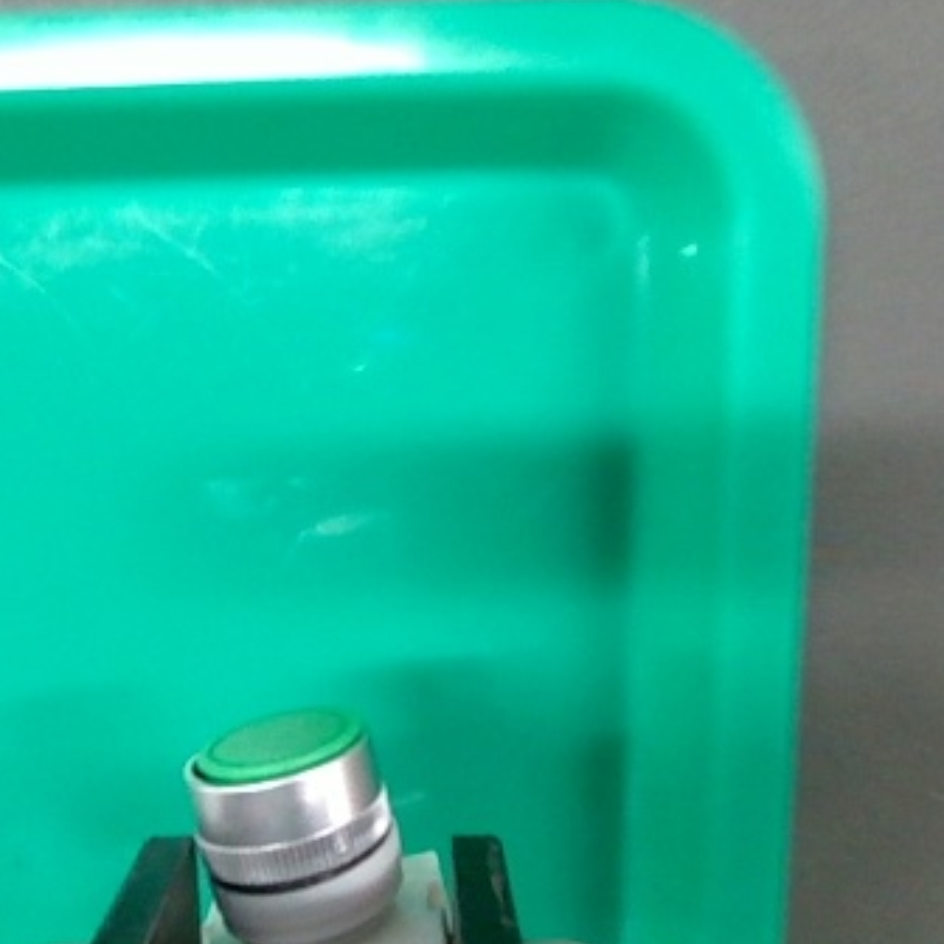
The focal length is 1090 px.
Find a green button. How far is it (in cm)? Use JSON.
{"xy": [268, 748], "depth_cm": 15.2}
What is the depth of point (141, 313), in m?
0.210
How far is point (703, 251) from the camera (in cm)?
18.7
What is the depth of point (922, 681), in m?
0.225
